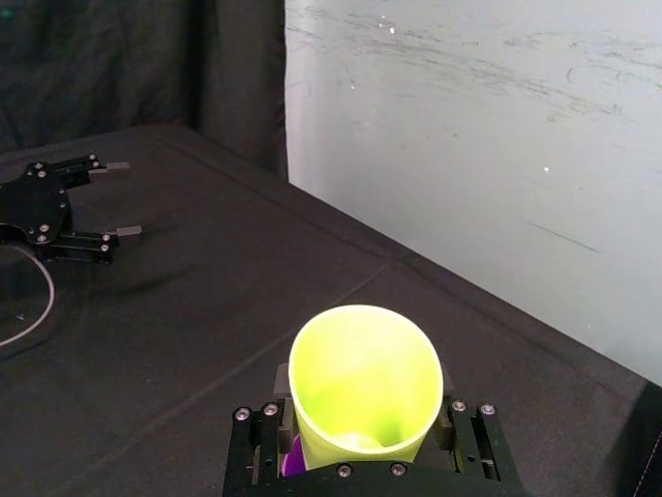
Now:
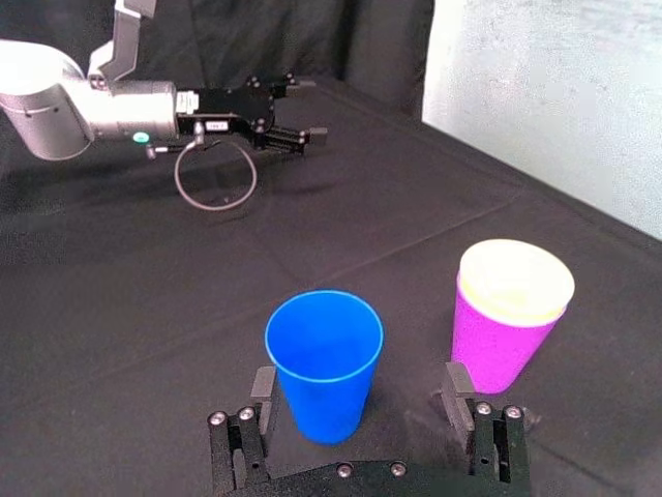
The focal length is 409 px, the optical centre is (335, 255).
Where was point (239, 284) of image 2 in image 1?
[19, 464]
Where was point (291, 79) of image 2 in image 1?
[94, 161]
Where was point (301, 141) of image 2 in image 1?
[105, 248]
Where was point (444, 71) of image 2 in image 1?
[307, 113]
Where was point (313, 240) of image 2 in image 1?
[139, 367]
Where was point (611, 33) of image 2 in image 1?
[454, 85]
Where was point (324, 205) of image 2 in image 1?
[157, 309]
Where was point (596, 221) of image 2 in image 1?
[460, 292]
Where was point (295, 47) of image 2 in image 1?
[133, 94]
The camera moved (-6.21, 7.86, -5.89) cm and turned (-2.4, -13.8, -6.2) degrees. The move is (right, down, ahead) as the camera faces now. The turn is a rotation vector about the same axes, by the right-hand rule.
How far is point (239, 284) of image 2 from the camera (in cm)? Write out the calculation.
Match in image 1: (19, 464)
Lens distortion: small
Without the rotation = (19, 464) rotated by (2.4, 13.8, 6.2) degrees = (142, 391)
Shift in y = 391 − 284 = 107 px
Pixels from centre = 391 − 255 = 136 px
Depth = (focal length × move down − pixels from centre × move ahead) ÷ shift = (409 × 7.86 − 136 × (-5.89)) ÷ 107 = (3214.74 − (-801.04)) ÷ 107 = 4015.78 ÷ 107 = 37.5 cm
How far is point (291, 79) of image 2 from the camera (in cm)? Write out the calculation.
Match in image 1: (94, 161)
Lens distortion: small
Without the rotation = (94, 161) rotated by (2.4, 13.8, 6.2) degrees = (221, 135)
Shift in x = 221 − 291 = -70 px
Pixels from centre = 221 − 335 = -114 px
Depth = (focal length × move right − pixels from centre × move ahead) ÷ shift = (409 × (-6.21) − (-114) × (-5.89)) ÷ (-70) = (-2539.89 − 671.46) ÷ (-70) = -3211.35 ÷ (-70) = 45.9 cm
